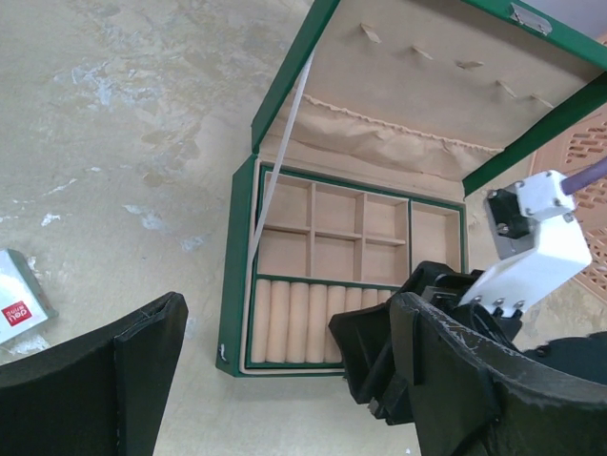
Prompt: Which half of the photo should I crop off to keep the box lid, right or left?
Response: Left.

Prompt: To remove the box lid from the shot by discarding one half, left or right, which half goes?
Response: Right.

